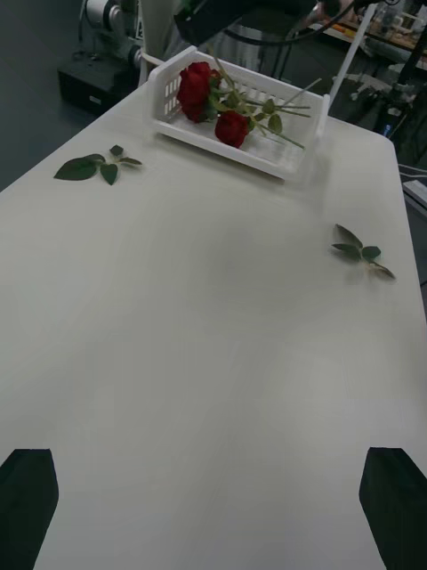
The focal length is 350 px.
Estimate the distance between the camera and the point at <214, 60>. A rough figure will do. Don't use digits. Eighty-four centimetres
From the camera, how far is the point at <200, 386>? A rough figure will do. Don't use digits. Forty-two centimetres
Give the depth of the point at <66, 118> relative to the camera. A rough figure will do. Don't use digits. Two hundred thirteen centimetres
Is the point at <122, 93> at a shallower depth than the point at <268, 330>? No
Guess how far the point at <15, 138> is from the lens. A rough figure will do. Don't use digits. One hundred eighty-nine centimetres
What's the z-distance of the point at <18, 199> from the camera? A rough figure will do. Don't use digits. Fifty-five centimetres
